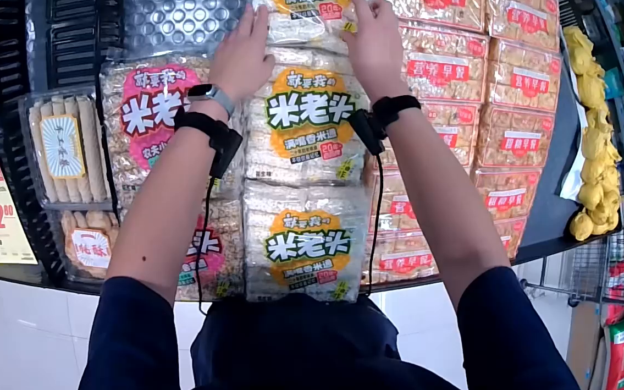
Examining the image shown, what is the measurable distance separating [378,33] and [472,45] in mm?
234

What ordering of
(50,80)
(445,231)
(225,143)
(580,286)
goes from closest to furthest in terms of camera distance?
(445,231), (225,143), (50,80), (580,286)

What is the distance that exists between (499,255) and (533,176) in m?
0.50

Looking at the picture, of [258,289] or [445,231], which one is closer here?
[445,231]

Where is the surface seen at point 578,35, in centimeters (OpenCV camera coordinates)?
(84.4, -47.8, 72.6)

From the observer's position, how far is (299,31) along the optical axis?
1.609ft

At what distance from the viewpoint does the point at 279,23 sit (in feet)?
1.59

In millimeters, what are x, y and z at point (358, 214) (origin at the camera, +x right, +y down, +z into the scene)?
(82, 36, 598)

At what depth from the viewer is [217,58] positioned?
444mm

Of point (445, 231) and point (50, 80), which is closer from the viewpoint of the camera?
point (445, 231)

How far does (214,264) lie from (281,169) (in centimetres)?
20.8

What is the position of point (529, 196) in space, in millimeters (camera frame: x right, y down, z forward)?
(542, 14, 720)

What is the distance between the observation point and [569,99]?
0.71 m

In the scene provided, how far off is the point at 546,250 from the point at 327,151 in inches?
36.48

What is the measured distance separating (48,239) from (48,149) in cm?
21.8

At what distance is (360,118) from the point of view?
0.47 meters

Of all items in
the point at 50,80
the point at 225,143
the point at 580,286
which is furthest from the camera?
the point at 580,286

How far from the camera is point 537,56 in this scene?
56.3 centimetres

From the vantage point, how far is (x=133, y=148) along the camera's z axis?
47.0 cm

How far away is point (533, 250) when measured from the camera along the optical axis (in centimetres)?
92.7

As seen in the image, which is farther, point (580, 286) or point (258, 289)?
point (580, 286)

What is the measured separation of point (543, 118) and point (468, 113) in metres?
0.23

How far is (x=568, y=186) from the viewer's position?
80.5 centimetres
